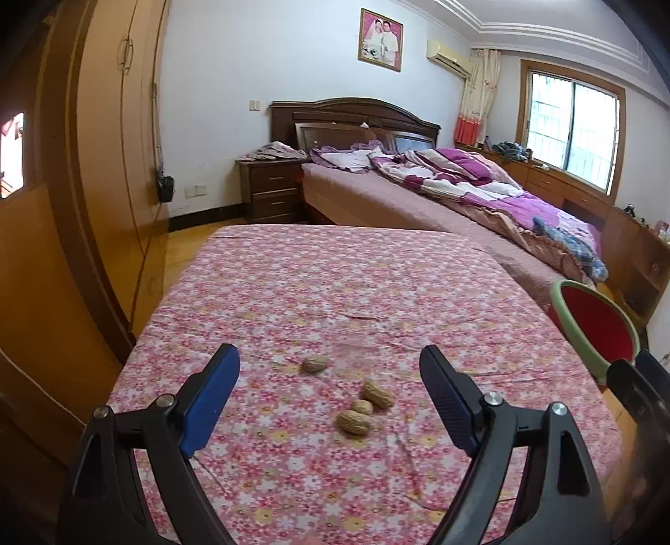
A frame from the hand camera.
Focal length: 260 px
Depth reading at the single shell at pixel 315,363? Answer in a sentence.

The single shell at pixel 315,363 sits 22.4 centimeters from the camera.

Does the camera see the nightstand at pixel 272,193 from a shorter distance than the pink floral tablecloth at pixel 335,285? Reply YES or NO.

NO

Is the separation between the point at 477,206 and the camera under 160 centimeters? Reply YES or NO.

YES

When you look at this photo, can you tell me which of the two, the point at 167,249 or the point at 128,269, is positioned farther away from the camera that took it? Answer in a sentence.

Between the point at 167,249 and the point at 128,269, the one lying at greater depth is the point at 167,249.

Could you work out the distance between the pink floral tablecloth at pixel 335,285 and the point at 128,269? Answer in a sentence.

The vector from the pink floral tablecloth at pixel 335,285 to the point at 128,269 has a length of 63.9 centimeters.

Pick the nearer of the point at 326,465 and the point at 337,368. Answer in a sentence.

Weighing the point at 326,465 against the point at 337,368 for camera distance, the nearer is the point at 326,465.

